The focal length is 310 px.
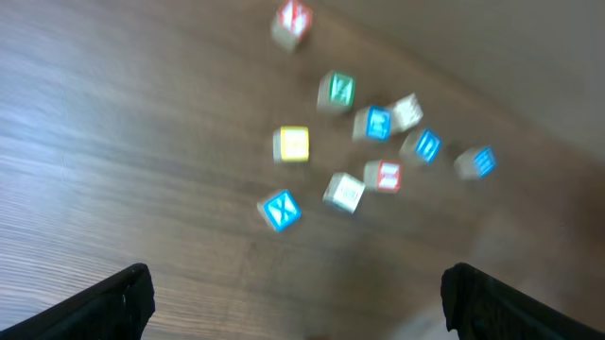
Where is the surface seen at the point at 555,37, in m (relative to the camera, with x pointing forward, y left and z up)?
(0.376, -0.313, 0.166)

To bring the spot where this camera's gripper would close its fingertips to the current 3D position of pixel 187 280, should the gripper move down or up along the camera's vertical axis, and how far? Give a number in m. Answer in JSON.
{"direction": "down", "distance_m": 0.074}

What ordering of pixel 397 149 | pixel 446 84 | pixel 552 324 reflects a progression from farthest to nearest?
pixel 446 84, pixel 397 149, pixel 552 324

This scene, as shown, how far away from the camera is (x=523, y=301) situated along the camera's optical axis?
6.8cm

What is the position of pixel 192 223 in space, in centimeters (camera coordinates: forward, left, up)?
(30.8, 11.1, -5.3)

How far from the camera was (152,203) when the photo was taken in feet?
0.975

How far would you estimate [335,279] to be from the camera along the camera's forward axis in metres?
0.358

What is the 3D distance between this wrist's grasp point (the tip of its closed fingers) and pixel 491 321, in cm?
5.2

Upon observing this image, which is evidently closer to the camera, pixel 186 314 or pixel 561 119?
pixel 186 314

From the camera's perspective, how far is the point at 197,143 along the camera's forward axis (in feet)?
1.037

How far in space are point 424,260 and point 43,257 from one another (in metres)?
0.415

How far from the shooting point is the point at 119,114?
293 millimetres

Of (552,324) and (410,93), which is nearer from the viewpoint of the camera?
(552,324)

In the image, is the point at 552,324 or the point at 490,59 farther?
the point at 490,59

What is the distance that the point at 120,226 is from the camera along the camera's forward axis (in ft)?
0.938

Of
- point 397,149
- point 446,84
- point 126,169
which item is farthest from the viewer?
point 446,84

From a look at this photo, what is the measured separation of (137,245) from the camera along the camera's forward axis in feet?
0.950

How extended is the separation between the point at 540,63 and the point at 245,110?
39.3cm

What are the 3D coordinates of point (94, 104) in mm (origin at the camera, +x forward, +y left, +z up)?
(286, 196, 63)

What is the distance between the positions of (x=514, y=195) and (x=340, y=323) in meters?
0.342

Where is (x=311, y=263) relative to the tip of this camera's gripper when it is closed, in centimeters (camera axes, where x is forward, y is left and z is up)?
(25.4, -1.1, -7.1)

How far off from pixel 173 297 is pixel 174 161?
13.3 centimetres

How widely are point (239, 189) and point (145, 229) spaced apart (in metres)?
0.098

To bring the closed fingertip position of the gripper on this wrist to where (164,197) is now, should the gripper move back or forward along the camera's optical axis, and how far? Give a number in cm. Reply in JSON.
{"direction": "forward", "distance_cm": 20.6}

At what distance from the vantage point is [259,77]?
0.345 meters

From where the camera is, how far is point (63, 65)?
0.280 meters

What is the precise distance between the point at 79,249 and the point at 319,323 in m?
0.254
